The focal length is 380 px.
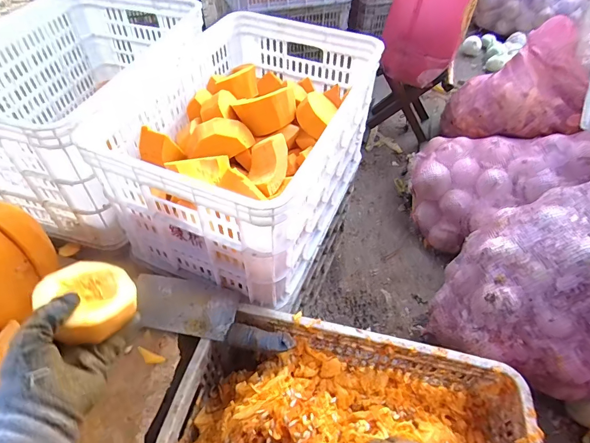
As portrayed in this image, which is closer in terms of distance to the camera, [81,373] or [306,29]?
[81,373]

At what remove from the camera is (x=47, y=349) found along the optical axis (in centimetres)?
32.0

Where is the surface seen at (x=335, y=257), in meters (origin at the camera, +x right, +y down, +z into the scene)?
(0.117, 0.103, 1.091)

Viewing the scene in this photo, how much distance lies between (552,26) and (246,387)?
1.34 m

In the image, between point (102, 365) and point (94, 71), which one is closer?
point (102, 365)

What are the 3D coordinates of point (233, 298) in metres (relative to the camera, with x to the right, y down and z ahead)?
(-0.109, 0.136, 0.673)

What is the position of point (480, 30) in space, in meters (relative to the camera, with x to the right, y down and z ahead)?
(1.064, -1.091, 2.198)

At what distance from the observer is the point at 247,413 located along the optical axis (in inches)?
22.20

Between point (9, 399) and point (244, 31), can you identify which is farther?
point (244, 31)

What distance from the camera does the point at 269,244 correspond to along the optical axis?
1.781ft

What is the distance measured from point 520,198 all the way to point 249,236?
2.596 ft

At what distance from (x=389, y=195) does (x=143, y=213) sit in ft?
2.81

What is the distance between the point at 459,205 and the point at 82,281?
926mm

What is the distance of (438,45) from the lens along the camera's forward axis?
110.7cm

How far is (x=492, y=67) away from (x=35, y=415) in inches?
90.18

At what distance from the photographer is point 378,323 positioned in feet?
3.19

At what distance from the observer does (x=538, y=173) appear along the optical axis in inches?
38.95

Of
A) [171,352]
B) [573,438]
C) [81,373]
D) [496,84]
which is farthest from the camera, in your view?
[496,84]

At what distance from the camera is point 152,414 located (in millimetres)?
565

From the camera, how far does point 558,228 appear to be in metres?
0.73

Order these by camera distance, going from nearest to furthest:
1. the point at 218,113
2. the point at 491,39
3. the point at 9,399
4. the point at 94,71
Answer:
the point at 9,399 → the point at 218,113 → the point at 94,71 → the point at 491,39

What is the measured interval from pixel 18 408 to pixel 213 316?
1.199 ft

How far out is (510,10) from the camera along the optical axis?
2.12 m
